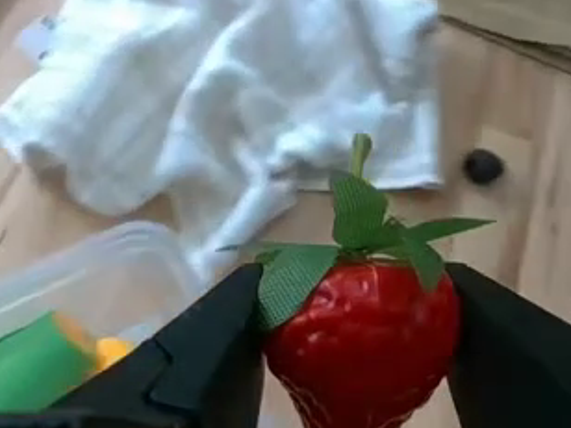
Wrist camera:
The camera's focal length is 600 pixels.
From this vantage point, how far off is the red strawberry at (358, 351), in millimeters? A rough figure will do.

about 86 mm

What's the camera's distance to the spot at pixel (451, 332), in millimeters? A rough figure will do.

about 91 mm

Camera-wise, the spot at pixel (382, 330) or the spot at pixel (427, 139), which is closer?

the spot at pixel (382, 330)

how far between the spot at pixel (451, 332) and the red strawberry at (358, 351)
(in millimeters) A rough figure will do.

about 16 mm

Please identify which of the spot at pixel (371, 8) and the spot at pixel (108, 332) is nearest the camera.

the spot at pixel (108, 332)

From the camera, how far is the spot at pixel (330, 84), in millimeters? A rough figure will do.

about 393 mm

